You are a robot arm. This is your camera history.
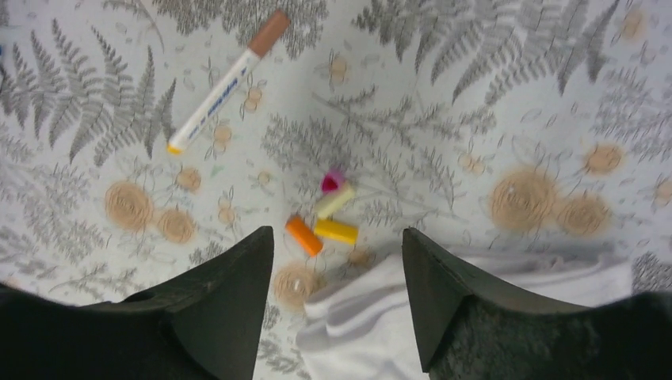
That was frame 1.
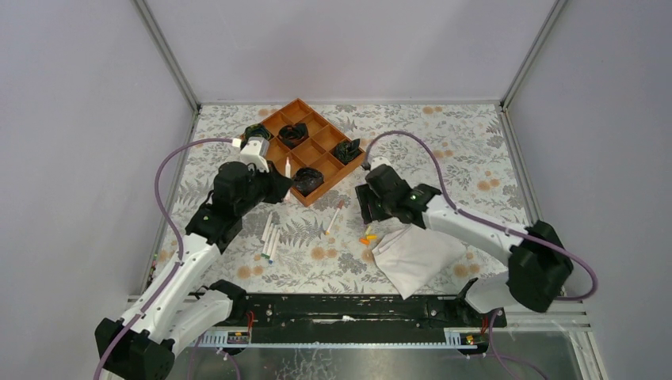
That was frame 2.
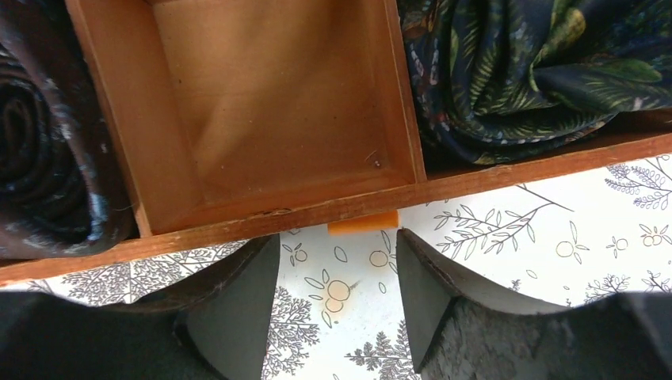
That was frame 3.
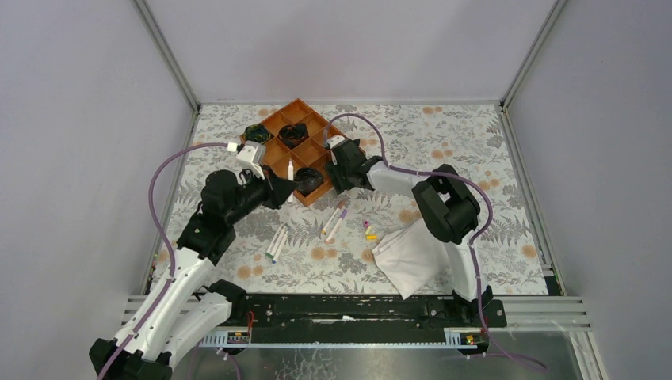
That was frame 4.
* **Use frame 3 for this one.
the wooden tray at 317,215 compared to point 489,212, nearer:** The wooden tray at 317,215.
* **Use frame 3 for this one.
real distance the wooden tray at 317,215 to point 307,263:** 60 millimeters.
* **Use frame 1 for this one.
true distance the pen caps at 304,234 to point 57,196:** 201 millimeters.
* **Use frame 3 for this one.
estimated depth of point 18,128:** 106 millimeters.
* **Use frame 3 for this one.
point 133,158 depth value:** 98 millimeters.
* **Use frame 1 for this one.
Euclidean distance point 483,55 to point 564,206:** 114 millimeters.
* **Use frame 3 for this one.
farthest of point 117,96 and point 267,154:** Point 267,154.
